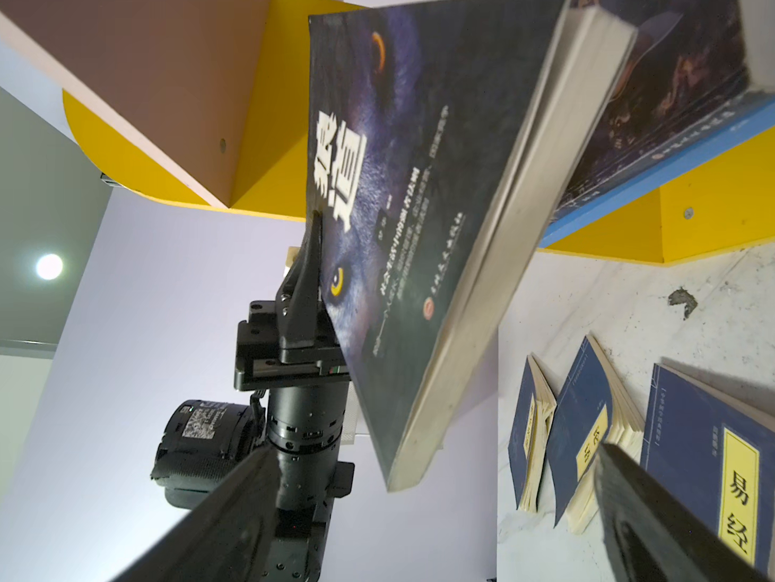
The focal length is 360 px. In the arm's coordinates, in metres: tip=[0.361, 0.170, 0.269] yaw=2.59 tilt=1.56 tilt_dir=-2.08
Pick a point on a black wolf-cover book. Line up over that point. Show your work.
Black wolf-cover book: pixel (425, 75)
Spot straight below the gripper: right of the image
Error right in the image ≈ 0.081 m (measured in the arm's xy plane; from this camera angle, the point appears left of the landing spot)
Error up in the image ≈ 0.078 m
Image right, in the arm's axes = (cos(yaw), sin(yaw)) = (cos(2.59), sin(2.59)) = (-0.852, 0.524)
Image up, in the arm's axes = (-sin(yaw), cos(yaw)) = (-0.524, -0.852)
Move = error right × image right + error up × image up = 0.081 × (-0.852, 0.524) + 0.078 × (-0.524, -0.852) = (-0.110, -0.024) m
New position = tip + move = (0.361, 0.170) + (-0.110, -0.024) = (0.251, 0.146) m
Distance to move = √((-0.110)² + (-0.024)²) = 0.113 m
Lined up to begin with (within 0.02 m)? 0.113 ≥ 0.02, so no
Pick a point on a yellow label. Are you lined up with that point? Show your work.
Yellow label: pixel (598, 429)
Spot straight below the gripper: right of the image
Error right in the image ≈ -0.220 m
Error up in the image ≈ 0.198 m
Image right, in the arm's axes = (cos(yaw), sin(yaw)) = (cos(2.59), sin(2.59)) = (-0.852, 0.524)
Image up, in the arm's axes = (-sin(yaw), cos(yaw)) = (-0.524, -0.852)
Move = error right × image right + error up × image up = -0.220 × (-0.852, 0.524) + 0.198 × (-0.524, -0.852) = (0.084, -0.284) m
New position = tip + move = (0.361, 0.170) + (0.084, -0.284) = (0.445, -0.114) m
Distance to move = √(0.084² + (-0.284)²) = 0.296 m
Lined up (within 0.02 m)? 0.296 ≥ 0.02, so no
